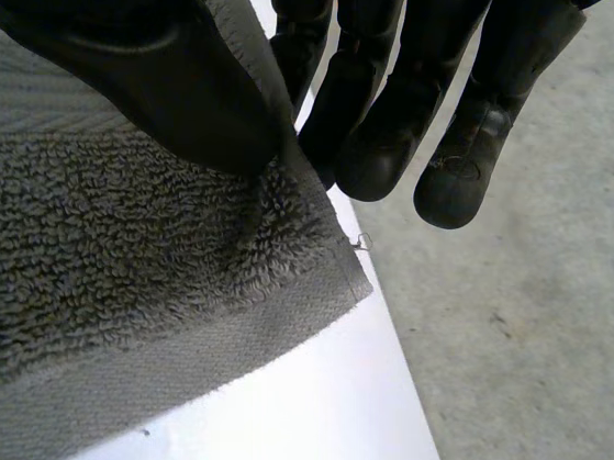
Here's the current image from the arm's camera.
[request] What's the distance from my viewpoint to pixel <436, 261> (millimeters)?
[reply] approximately 472 mm
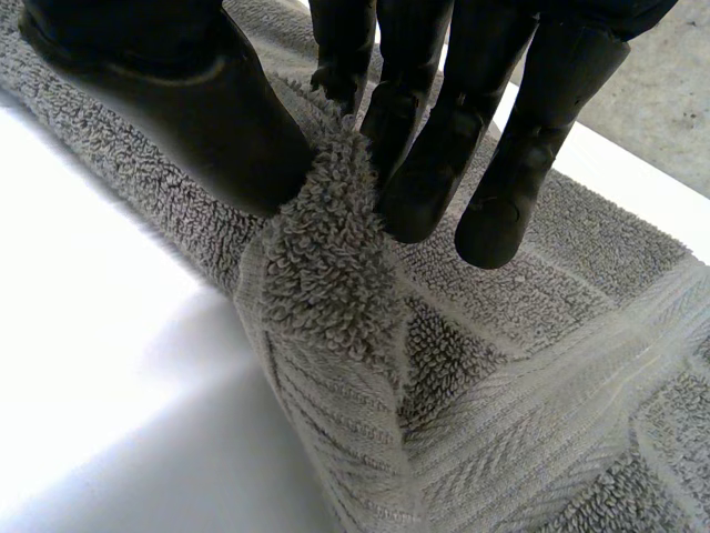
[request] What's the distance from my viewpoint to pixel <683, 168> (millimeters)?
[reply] approximately 616 mm
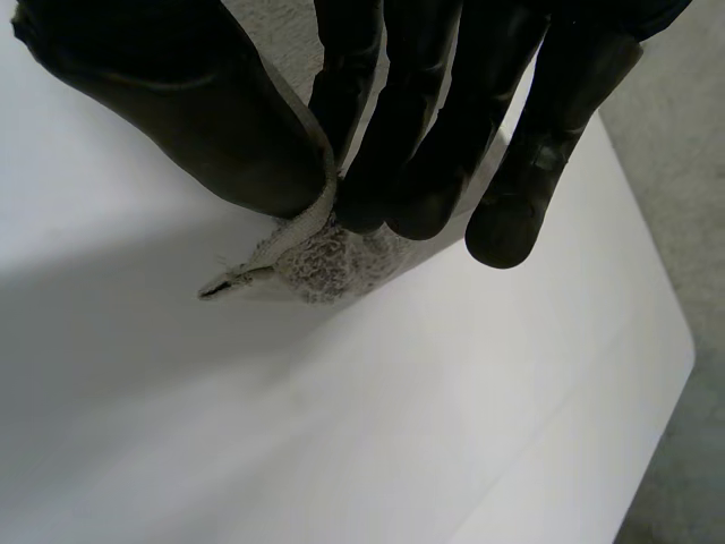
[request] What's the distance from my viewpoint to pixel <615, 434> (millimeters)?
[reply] approximately 430 mm
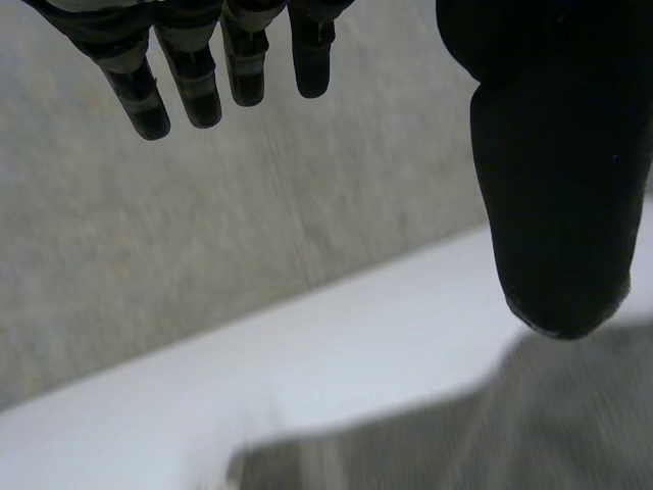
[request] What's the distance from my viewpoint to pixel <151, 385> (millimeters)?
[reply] approximately 538 mm
